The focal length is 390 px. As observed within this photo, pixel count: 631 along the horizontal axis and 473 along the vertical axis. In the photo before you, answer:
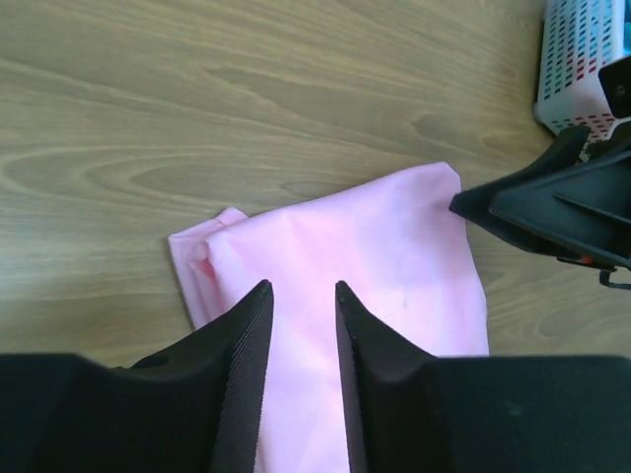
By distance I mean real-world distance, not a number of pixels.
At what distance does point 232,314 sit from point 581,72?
1.614ft

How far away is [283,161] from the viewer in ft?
0.897

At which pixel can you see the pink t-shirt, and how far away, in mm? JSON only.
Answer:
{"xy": [374, 256], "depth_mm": 288}

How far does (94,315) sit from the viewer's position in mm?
200

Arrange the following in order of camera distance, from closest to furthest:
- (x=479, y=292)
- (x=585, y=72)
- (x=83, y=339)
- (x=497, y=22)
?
(x=83, y=339)
(x=479, y=292)
(x=585, y=72)
(x=497, y=22)

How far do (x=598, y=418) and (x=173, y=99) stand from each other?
254mm

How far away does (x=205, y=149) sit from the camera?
0.798 ft

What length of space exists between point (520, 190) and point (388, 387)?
0.212 metres

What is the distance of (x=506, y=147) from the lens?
439 mm

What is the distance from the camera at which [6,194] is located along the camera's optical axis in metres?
0.186

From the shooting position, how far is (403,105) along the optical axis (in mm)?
349

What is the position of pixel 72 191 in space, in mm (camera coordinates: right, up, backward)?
(-129, 26, -201)

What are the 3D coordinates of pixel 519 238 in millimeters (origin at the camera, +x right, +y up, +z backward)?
(149, 2, -284)

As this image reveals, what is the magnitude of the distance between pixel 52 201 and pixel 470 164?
360 millimetres

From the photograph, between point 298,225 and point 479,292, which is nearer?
point 298,225

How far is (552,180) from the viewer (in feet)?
0.718

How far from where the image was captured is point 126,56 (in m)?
0.223

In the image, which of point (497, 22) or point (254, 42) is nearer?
point (254, 42)
